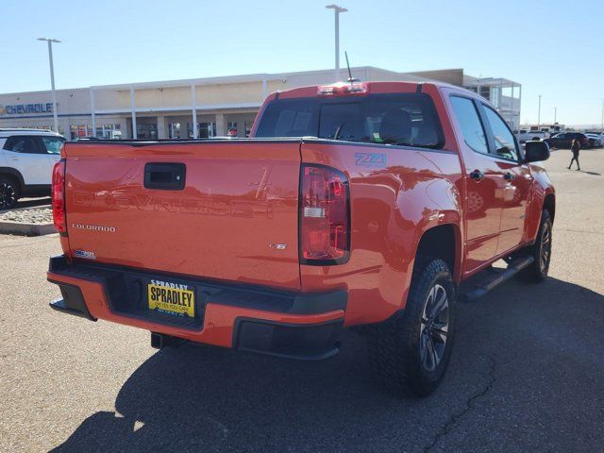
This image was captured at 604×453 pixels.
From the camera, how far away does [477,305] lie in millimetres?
5652

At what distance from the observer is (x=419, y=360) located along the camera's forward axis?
340cm

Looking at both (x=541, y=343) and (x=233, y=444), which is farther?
(x=541, y=343)

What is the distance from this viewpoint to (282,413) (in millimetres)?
3371

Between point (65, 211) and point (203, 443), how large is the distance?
167cm

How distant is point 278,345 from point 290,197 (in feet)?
2.43

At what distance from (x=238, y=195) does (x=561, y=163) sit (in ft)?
112

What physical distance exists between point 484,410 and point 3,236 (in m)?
8.83

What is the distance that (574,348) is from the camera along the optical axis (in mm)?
4398

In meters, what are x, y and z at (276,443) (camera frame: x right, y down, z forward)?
(-0.14, 1.17, 3.03)

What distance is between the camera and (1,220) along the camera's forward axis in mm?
10250

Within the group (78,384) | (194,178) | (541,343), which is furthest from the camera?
(541,343)

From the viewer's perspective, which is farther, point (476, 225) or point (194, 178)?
point (476, 225)

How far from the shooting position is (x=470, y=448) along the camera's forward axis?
2986 millimetres

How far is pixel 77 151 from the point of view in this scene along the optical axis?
11.3ft

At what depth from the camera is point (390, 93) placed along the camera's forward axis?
4426 millimetres

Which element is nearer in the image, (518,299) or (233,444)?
(233,444)

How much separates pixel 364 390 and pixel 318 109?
2.36 metres

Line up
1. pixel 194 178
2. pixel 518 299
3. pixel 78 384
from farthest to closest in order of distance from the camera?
pixel 518 299 > pixel 78 384 > pixel 194 178

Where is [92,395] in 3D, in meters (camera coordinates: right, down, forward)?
(-1.34, 1.08, 3.57)

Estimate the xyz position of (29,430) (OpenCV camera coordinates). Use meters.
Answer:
(-1.53, 1.15, 3.15)

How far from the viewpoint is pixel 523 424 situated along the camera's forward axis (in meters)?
3.23

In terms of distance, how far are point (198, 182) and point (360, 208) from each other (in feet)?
2.85
